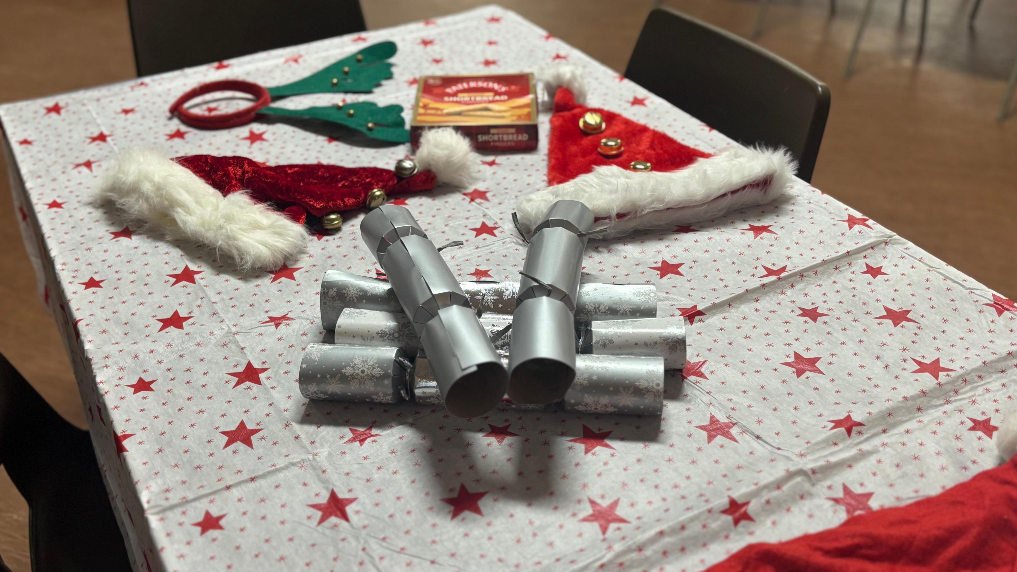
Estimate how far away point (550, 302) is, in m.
0.659
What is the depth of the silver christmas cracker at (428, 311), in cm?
68.7
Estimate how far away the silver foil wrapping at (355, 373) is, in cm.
72.5
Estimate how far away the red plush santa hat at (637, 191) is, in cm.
100.9
